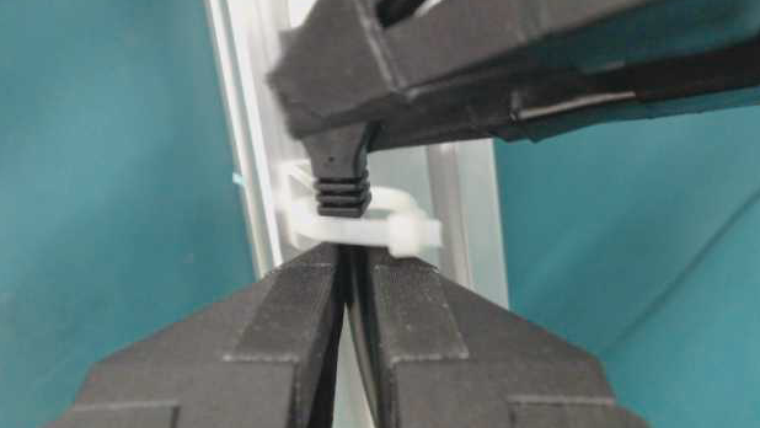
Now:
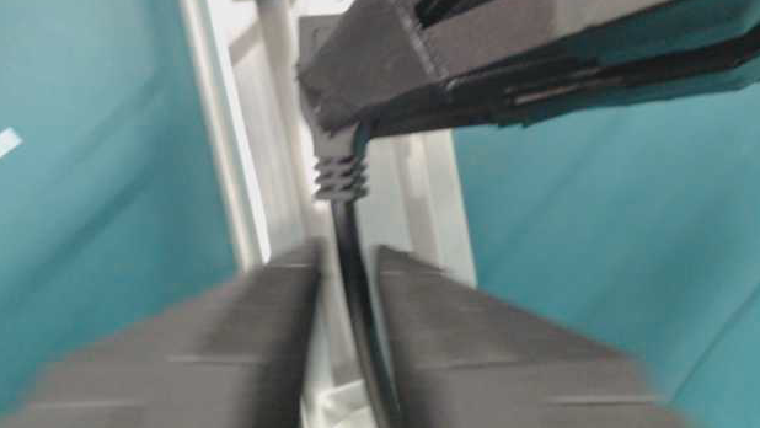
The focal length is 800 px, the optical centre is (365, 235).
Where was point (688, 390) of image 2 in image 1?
[722, 237]
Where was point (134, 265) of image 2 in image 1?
[87, 5]
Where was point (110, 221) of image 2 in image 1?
out of view
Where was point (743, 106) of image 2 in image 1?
out of view
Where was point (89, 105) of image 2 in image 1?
out of view
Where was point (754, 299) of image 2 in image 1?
out of view
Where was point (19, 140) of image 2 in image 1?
out of view
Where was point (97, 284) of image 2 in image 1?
[43, 22]
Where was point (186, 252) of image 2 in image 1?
out of view
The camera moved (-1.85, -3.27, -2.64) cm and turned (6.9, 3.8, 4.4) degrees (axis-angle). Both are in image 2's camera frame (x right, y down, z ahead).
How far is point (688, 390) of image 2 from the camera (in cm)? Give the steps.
In image 1: (722, 237)
Lens distortion: small
Corrected for the turn = (722, 237) rotated by (-6.9, -3.8, -4.4) degrees = (665, 307)
Disparity in y = 307 - 390 = -83 px
Pixels from centre = 307 - 235 = 72 px
Depth = (focal length × move down - pixels from centre × move ahead) / disparity = (800 × (-3.27) - 72 × (-2.64)) / (-83) = (-2616 - (-190.08)) / (-83) = -2425.92 / (-83) = 29.2 cm
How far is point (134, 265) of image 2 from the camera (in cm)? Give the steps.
In image 1: (87, 5)
Lens distortion: small
Corrected for the turn = (87, 5) rotated by (-6.9, -3.8, -4.4) degrees = (21, 125)
Disparity in y = 125 - 265 = -140 px
Pixels from centre = 125 - 235 = -110 px
Depth = (focal length × move down - pixels from centre × move ahead) / disparity = (800 × (-3.27) - (-110) × (-2.64)) / (-140) = (-2616 - 290.4) / (-140) = -2906.4 / (-140) = 20.8 cm
